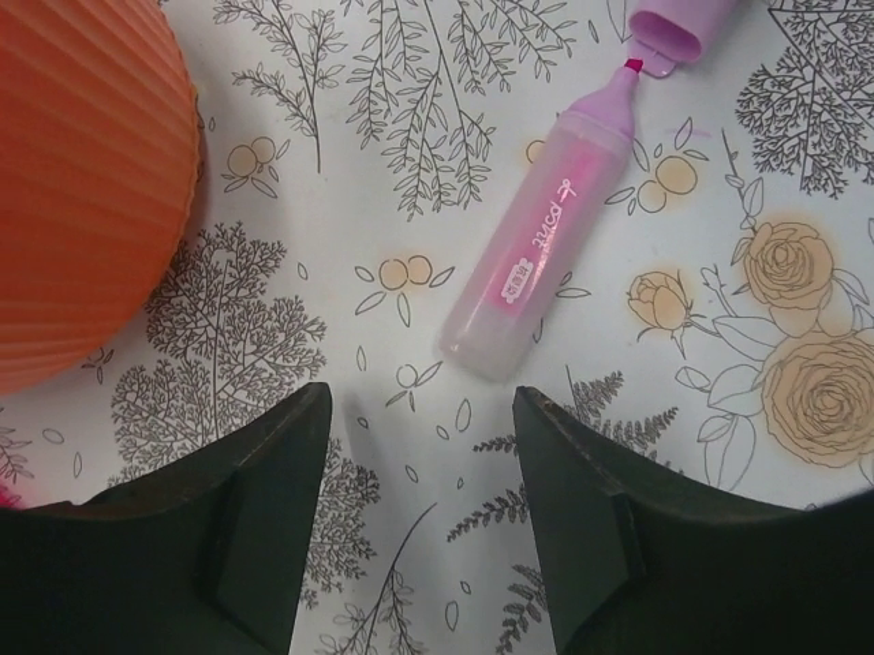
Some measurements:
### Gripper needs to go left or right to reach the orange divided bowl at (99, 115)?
It's left for the orange divided bowl at (99, 115).

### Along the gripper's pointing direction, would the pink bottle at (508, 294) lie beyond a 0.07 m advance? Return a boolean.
false

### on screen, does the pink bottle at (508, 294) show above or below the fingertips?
The pink bottle at (508, 294) appears above the fingertips in the picture.

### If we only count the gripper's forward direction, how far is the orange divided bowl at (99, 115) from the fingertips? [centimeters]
About 2.1 cm.

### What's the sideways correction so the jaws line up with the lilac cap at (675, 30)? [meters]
About 0.074 m right.

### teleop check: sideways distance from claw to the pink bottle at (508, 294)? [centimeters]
2.5 cm right, approximately.

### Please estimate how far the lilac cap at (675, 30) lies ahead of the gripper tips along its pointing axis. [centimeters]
About 8.6 cm.

